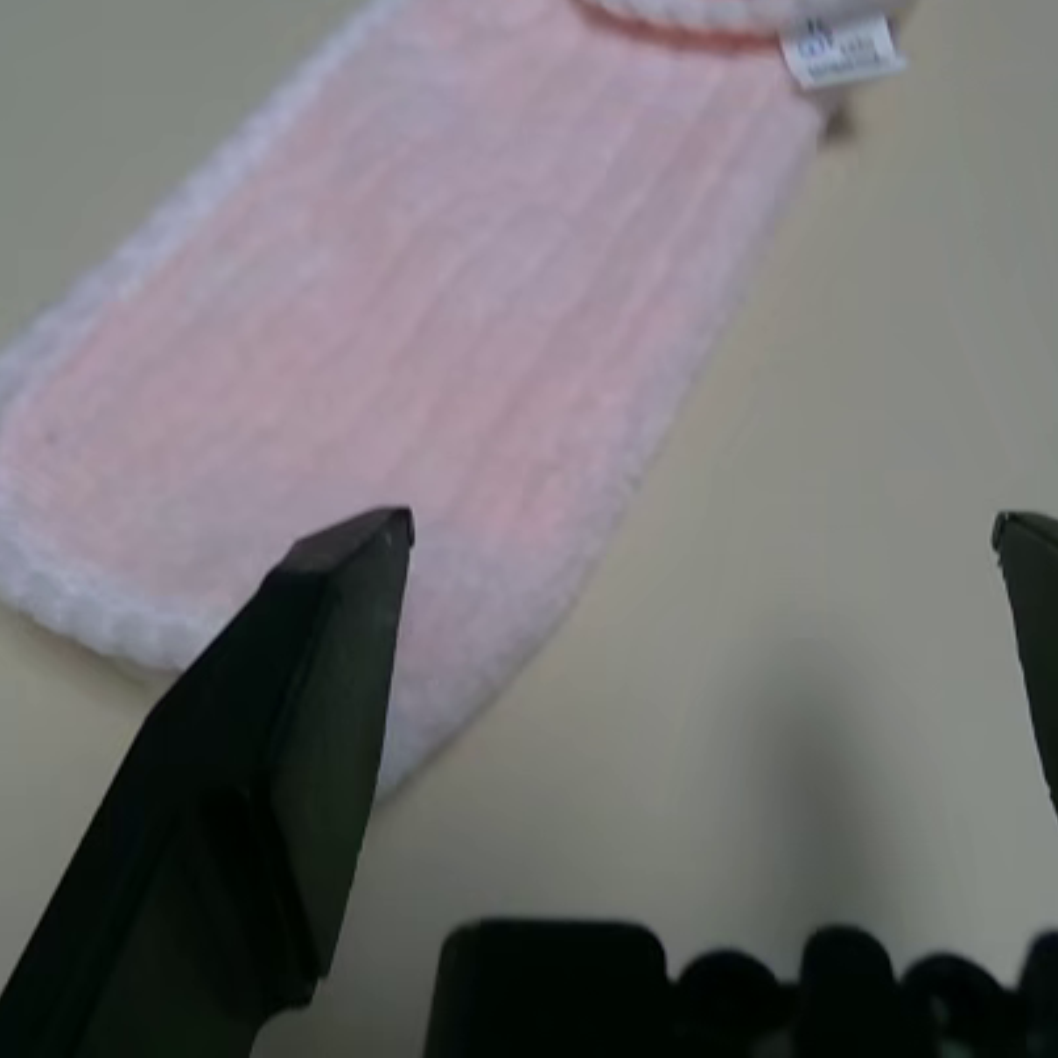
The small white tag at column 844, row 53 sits 0.26 m from the camera.
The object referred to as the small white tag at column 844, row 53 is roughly 0.03 m long.
